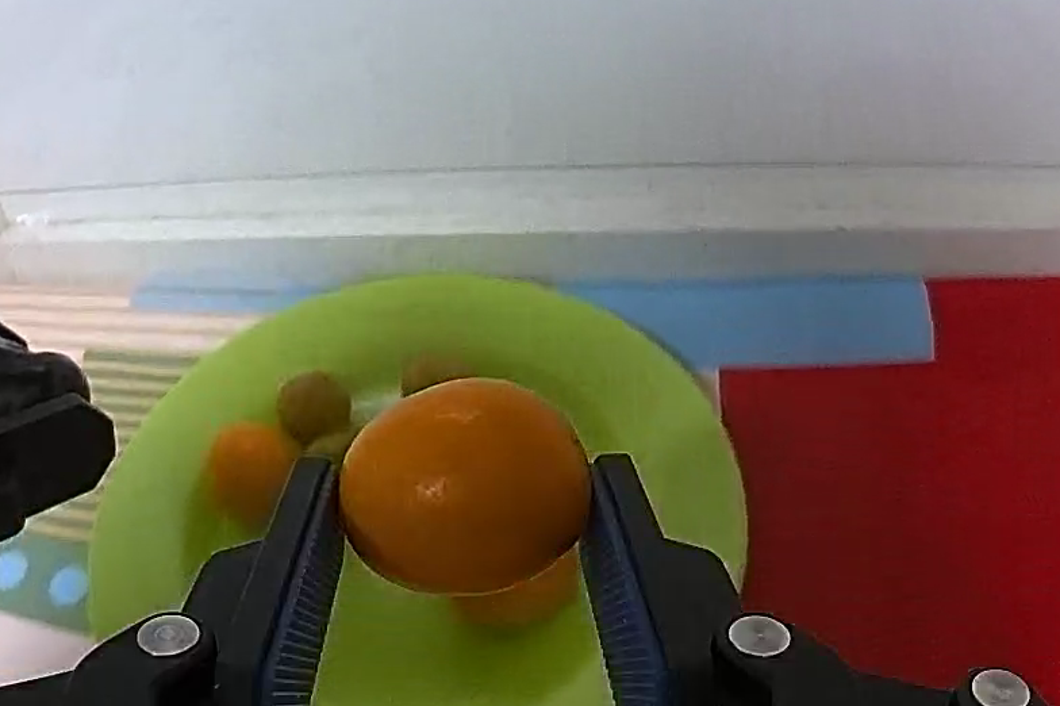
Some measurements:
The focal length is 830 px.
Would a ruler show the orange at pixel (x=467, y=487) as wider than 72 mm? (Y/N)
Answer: N
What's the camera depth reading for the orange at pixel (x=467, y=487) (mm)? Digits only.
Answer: 104
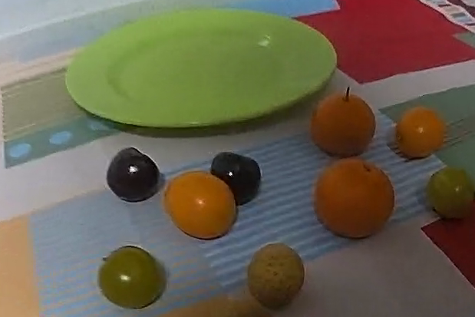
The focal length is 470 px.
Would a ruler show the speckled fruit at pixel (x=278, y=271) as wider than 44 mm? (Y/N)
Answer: N
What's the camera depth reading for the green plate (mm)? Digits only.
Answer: 384
